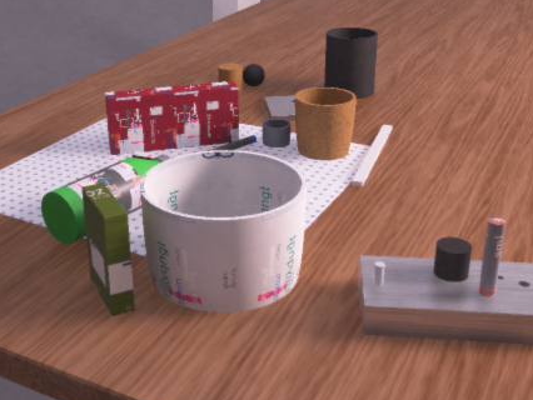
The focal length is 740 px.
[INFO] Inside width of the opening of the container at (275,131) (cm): 3.1cm
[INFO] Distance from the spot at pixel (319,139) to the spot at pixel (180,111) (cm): 17.0cm
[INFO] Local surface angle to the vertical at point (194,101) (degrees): 0°
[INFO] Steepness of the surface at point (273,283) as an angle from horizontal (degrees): 85°
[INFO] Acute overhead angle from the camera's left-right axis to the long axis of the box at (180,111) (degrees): 17°
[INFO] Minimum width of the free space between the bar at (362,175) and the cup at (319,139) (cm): 2.2cm
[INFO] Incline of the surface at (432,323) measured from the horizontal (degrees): 90°
